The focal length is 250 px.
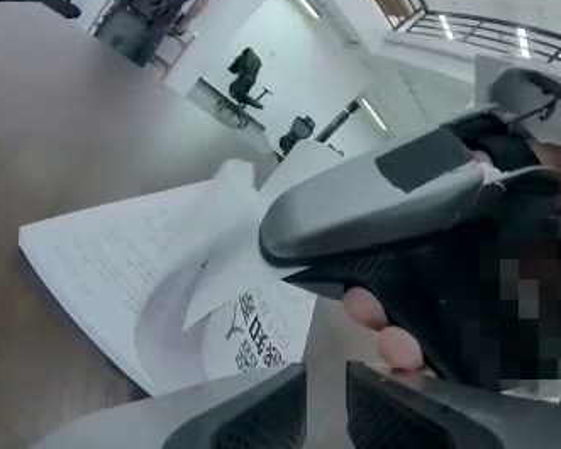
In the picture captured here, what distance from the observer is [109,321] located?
121mm

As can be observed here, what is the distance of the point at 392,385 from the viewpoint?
0.200 ft

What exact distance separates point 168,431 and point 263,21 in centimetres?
514.2

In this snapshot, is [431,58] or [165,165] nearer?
[165,165]

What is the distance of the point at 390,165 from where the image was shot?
0.086 m

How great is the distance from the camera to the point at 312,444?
139mm

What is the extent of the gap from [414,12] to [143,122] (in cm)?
515.6

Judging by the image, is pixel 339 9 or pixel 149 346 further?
pixel 339 9

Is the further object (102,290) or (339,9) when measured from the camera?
(339,9)

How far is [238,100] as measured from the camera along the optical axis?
4233 mm

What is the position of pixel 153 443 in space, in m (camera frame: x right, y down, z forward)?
(-0.028, 0.044, 0.041)

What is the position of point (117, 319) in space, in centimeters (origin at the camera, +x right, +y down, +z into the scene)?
(-8.9, 4.9, 12.5)

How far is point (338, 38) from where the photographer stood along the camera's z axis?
420.1cm

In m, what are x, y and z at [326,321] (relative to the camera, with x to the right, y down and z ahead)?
(0.049, 0.107, 0.268)

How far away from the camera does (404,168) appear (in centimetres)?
8.2

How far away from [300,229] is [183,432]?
7.3cm

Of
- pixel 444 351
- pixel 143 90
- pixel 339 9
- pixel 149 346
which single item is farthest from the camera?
pixel 339 9

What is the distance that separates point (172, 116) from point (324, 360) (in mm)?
411

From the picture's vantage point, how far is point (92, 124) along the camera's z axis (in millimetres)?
232

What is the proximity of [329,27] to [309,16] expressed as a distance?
44.1cm

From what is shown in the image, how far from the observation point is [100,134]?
9.10 inches

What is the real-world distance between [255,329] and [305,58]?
5.310 metres

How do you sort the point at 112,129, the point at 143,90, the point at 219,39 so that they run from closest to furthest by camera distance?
the point at 112,129
the point at 143,90
the point at 219,39
